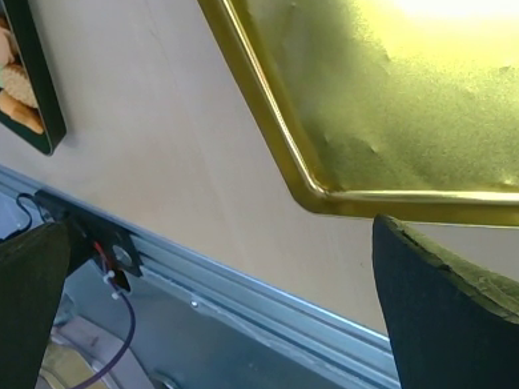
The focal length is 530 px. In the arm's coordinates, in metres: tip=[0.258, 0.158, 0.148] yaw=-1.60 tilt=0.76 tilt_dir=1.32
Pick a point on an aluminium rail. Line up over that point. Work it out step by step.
Aluminium rail: pixel (248, 305)
Going straight down, the gripper lands at: (424, 63)
Offset right in the image ≈ -0.101 m
Offset up in the image ≈ -0.284 m
Image right, in the arm's axes = (cos(yaw), sin(yaw)) = (cos(-1.60), sin(-1.60)) = (-0.029, -1.000)
Image up, in the arm's axes = (-sin(yaw), cos(yaw)) = (1.000, -0.029)
Move = offset right × image right + offset up × image up = -0.101 × (-0.029, -1.000) + (-0.284) × (1.000, -0.029) = (-0.281, 0.109) m
Goal = tip + move = (0.258, 0.158) + (-0.281, 0.109) = (-0.023, 0.267) m
Distance to move = √((-0.281)² + 0.109²) = 0.301 m
Lined up to begin with (within 0.02 m)? 0.301 ≥ 0.02, so no
